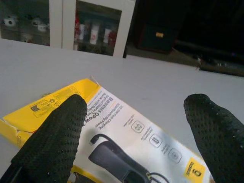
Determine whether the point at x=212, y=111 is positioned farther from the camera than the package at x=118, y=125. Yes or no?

No.

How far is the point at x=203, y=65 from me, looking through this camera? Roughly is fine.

About 1.03m.

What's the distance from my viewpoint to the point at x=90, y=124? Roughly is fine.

About 0.16m.

